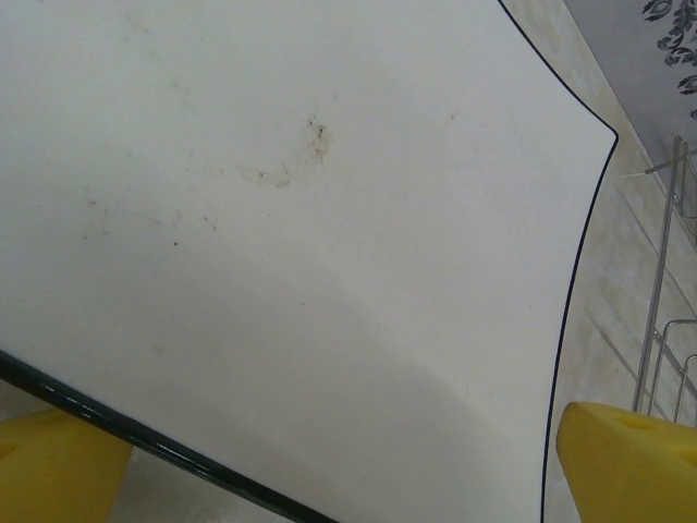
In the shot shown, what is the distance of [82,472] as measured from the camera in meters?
0.079

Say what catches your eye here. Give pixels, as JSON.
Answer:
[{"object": "square plate", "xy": [305, 240]}]

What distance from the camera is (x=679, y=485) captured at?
63mm

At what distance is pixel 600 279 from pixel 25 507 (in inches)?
11.28

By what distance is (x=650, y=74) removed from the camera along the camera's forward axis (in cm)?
29.9

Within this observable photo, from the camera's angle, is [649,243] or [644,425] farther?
[649,243]

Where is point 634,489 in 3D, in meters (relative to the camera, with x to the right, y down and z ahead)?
(0.050, 0.038, 0.072)

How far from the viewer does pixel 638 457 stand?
7.0cm

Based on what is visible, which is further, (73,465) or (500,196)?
(500,196)

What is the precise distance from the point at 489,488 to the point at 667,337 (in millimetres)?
222

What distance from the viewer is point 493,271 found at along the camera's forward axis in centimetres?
19.7

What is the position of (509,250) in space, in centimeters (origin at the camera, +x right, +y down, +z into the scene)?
(8.2, -0.7, 20.8)

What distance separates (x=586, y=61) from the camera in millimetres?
299

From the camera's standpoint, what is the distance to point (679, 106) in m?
0.304

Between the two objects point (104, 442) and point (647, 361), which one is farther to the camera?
point (647, 361)

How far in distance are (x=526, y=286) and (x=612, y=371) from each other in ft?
0.317

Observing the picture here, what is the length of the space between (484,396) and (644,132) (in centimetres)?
27.8

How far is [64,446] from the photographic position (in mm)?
74
